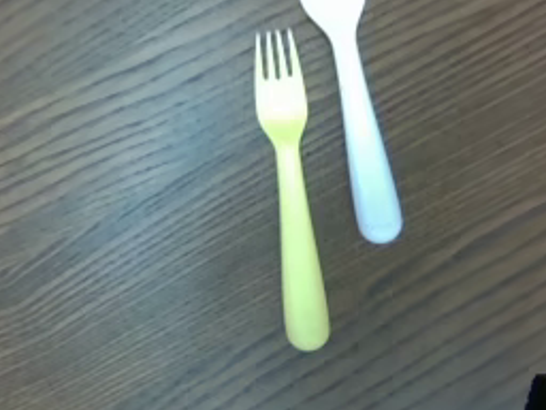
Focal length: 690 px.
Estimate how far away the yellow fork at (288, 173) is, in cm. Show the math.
Physical size ≈ 16.2 cm
Edges: (274, 32), (306, 348)
Size in the image = √((306 − 274)² + (348 − 32)²) = 318 px
Distance from the camera = focal length × physical size / size in the image = 690 × 16.2 / 318 = 35.2 cm
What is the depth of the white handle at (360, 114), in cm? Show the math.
Physical size ≈ 10.0 cm
Edges: (348, 44), (383, 241)
Size in the image = √((383 − 348)² + (241 − 44)²) = 200 px
Distance from the camera = focal length × physical size / size in the image = 690 × 10.0 / 200 = 34.5 cm
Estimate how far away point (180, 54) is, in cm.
36.2
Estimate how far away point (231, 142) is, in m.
0.359
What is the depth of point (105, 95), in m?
0.365
